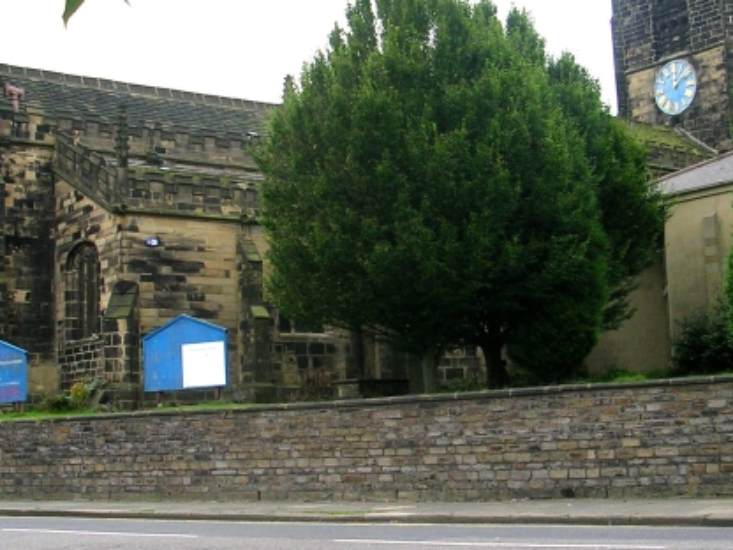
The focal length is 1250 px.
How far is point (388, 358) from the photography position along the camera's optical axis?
33.9 m

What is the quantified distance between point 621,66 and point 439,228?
32.0 metres

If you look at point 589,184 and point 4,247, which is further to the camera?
point 4,247

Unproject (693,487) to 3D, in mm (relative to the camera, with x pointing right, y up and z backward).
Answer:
(4629, -3005, -17762)

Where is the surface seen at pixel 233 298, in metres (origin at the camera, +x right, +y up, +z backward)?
(-3.54, -0.63, -33.29)

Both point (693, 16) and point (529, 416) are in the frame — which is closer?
point (529, 416)

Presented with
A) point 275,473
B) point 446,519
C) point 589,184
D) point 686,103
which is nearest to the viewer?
point 446,519

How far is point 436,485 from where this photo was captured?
20.0m

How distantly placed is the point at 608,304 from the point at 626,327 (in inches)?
137

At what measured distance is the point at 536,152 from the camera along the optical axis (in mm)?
25448

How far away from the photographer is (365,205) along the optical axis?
82.3 feet

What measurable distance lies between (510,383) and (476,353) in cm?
660

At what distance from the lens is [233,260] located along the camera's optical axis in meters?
33.3

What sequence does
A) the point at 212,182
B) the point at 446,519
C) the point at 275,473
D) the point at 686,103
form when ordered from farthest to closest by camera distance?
the point at 686,103 > the point at 212,182 > the point at 275,473 > the point at 446,519

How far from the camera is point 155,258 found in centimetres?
3214

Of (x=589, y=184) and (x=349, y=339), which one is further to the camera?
(x=349, y=339)

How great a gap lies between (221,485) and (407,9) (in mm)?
10499

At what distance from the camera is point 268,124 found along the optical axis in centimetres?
2719

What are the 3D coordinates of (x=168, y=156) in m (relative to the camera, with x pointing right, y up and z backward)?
(-5.97, 3.58, -37.53)

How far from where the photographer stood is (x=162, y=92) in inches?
1693

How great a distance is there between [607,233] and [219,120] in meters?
18.2

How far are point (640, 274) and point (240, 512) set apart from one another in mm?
15034

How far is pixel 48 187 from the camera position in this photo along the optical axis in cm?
3544
